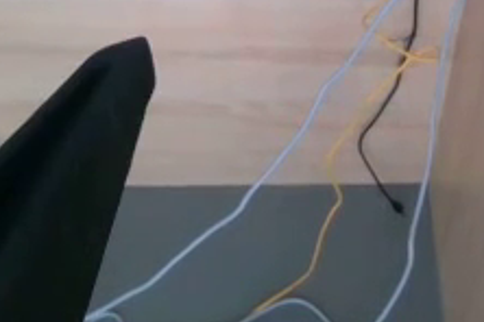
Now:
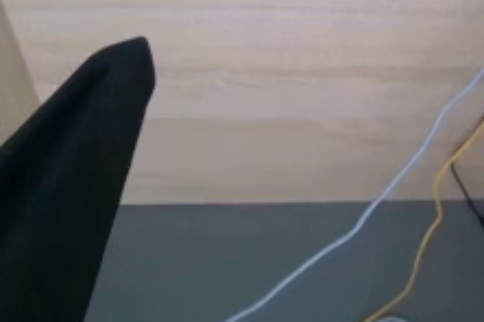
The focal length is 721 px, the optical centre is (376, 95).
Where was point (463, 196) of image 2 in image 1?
[372, 181]
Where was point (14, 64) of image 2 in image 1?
out of view
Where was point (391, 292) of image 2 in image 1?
[295, 274]
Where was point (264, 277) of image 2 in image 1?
[171, 257]
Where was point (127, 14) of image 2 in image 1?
out of view
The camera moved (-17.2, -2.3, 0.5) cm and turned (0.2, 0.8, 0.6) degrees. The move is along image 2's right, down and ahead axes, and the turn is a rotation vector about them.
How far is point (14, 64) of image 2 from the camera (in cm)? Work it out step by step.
Match in image 1: out of view, so can't triangulate
Depth ≈ 96.7 cm
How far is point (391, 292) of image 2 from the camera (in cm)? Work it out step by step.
Match in image 1: (295, 274)
Lens distortion: small
Without the rotation = (295, 274) rotated by (-0.2, -0.8, -0.6) degrees = (287, 278)
Disparity in x = 287 - 391 = -104 px
Pixels from centre = 287 - 376 = -89 px
Depth = (focal length * move right - pixels from centre * move ahead) / disparity = (721 * (-17.2) - (-89) * 0.5) / (-104) = (-12401.2 - (-44.5)) / (-104) = -12356.7 / (-104) = 118.8 cm
